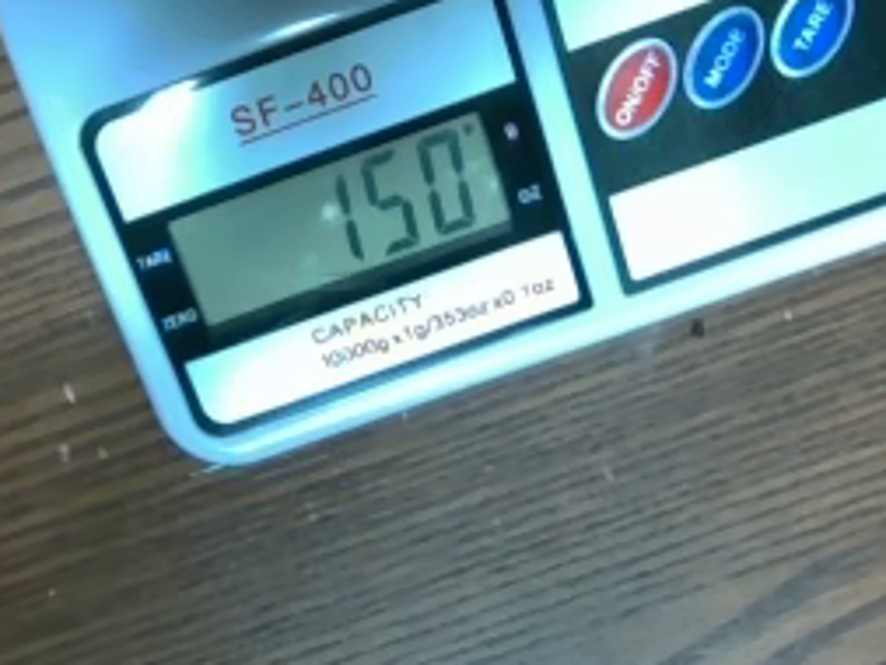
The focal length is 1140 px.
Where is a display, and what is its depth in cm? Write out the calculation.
Location: (397, 201)
Edges: (186, 272), (498, 168)
Size in pixels = sqrt((498 - 186)^2 + (272 - 168)^2) = 329 px
Actual size: about 5.2 cm
Distance = focal length * actual size / size in pixels = 1140 * 5.2 / 329 = 18.0 cm
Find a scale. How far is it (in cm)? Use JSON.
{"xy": [481, 92], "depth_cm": 17.7}
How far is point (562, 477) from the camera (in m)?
0.209
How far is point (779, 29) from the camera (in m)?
0.176
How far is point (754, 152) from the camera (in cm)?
18.2
